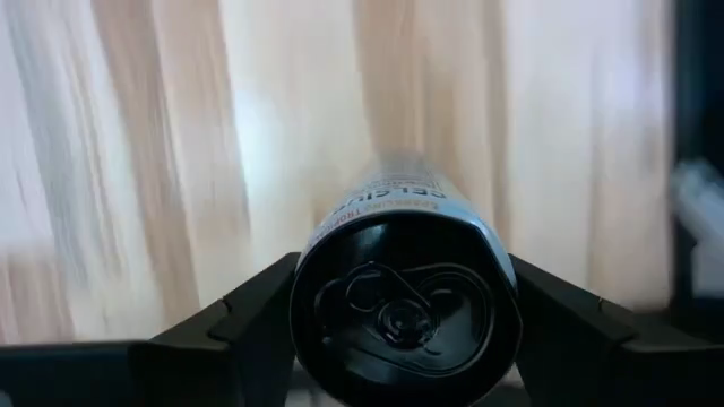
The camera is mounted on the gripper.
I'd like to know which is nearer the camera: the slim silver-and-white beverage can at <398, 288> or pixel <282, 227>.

the slim silver-and-white beverage can at <398, 288>

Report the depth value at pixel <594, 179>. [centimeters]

29.3 cm

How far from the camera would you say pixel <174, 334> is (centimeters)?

6.2 cm

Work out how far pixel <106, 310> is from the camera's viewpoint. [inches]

9.7 in

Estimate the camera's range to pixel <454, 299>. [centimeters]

9.0 cm

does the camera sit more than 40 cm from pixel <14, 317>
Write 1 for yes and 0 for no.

0

